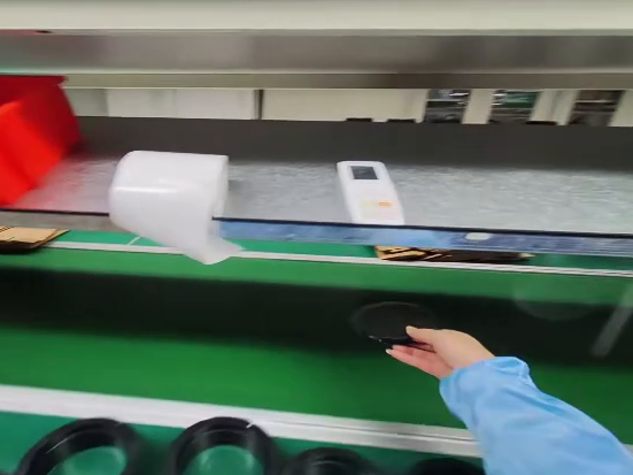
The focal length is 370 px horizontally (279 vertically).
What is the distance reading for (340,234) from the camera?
372 mm

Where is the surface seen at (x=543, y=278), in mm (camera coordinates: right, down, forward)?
(555, 130, 1040)

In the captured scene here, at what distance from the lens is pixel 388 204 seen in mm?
394

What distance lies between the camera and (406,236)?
381mm

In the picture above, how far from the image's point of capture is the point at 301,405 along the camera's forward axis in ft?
2.037

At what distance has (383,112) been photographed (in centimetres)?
246.9

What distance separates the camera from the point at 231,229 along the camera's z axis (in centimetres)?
35.4

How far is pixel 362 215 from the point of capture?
0.380 meters

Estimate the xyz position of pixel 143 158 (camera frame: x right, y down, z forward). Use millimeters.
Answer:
(-171, -104, 336)

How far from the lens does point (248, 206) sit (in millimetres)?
403

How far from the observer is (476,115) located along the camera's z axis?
2495 millimetres
